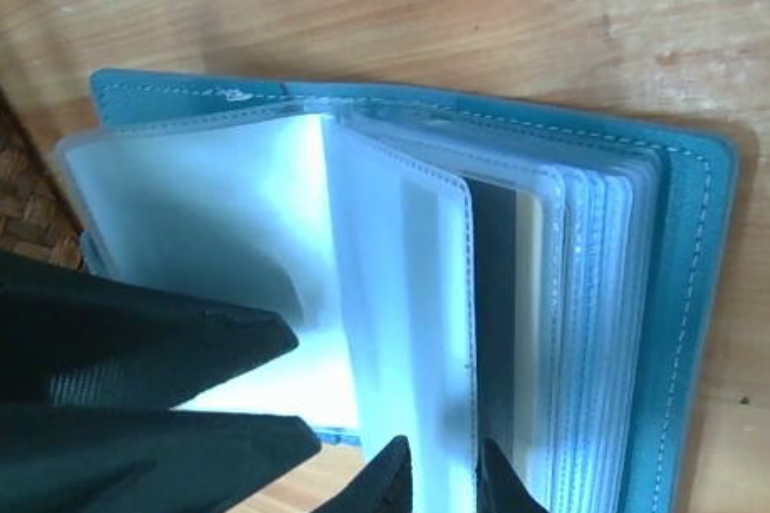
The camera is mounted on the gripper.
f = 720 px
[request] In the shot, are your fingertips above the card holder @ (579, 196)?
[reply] No
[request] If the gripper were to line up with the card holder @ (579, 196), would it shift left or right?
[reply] Right
